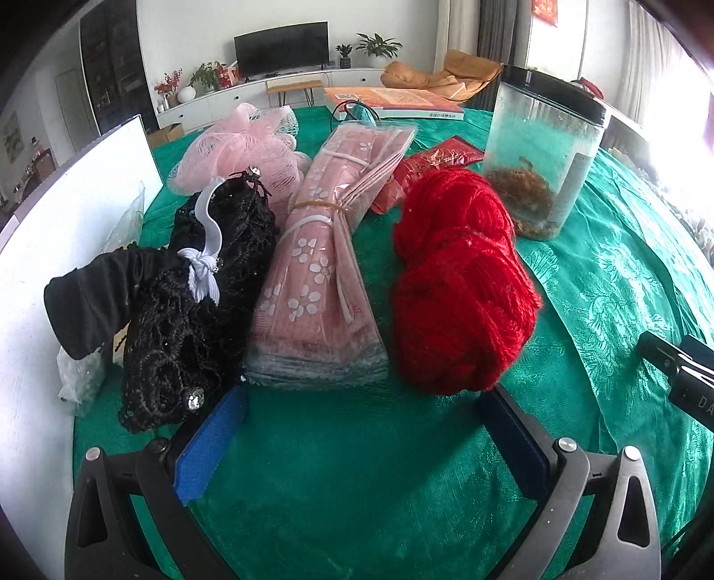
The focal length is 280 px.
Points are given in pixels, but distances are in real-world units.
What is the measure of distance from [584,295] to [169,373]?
0.24 meters

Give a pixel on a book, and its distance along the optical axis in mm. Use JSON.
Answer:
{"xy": [393, 101], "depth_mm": 354}

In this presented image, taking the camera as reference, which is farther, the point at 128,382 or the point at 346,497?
the point at 346,497

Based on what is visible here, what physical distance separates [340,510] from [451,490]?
0.152ft

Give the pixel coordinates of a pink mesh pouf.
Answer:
[241,147]

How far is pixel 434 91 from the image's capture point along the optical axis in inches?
52.18

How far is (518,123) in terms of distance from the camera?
14.1 centimetres

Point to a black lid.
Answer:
[554,92]

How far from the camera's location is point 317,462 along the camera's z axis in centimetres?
10.1

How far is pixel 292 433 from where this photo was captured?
0.11 metres

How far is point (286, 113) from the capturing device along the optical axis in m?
0.14

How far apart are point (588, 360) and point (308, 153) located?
1.051ft

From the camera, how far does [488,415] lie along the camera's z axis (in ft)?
0.34

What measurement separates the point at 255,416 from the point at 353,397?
46 mm

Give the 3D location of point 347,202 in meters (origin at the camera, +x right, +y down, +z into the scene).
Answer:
(-0.007, -0.057, 0.138)

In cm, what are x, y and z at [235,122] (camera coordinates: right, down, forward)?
(-8.0, -11.9, 13.2)

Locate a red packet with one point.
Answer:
(429, 165)

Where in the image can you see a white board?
[31,277]

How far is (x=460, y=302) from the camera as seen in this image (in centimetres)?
8.4

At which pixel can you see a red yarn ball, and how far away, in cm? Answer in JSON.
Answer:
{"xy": [460, 290], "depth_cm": 8.4}

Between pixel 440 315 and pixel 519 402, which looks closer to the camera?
pixel 440 315

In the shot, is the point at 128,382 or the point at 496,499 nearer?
the point at 128,382

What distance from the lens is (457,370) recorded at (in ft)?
0.29
